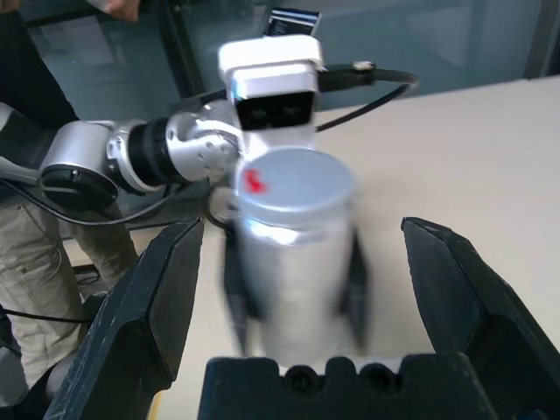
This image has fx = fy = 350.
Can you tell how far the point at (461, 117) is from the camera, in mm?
It's roughly 593 millimetres from the lens.
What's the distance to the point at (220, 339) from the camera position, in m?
Roughly 0.304 metres.
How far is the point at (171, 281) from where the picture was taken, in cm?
Maybe 9.1 centimetres.
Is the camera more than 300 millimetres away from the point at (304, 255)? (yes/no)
No
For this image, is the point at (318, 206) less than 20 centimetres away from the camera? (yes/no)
Yes
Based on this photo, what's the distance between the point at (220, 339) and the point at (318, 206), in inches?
My estimate is 8.3 inches.
